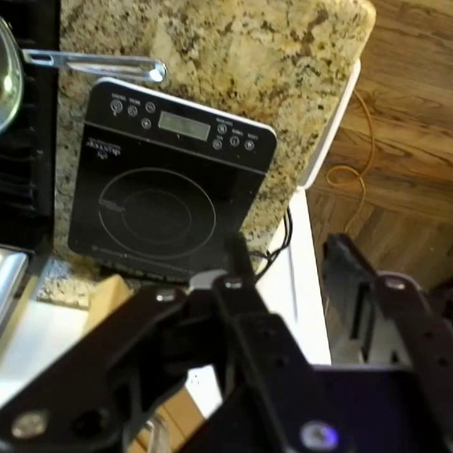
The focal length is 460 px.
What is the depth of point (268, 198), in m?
0.85
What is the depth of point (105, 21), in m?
0.65
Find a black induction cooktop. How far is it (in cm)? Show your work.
Pixel: (175, 158)
Opposite edges: (80, 161), (246, 212)
Size in pixels = √((246 - 80)² + (212 - 161)²) = 174 px
Physical size ≈ 28.9 cm
Distance = focal length × physical size / size in pixels = 460 × 28.9 / 174 = 76.4 cm
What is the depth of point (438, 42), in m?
1.55
